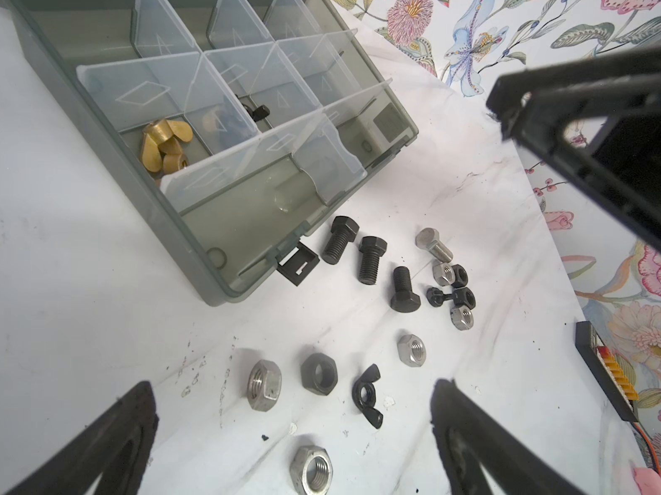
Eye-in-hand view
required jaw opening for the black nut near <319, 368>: 27 mm
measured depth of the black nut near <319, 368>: 201 mm
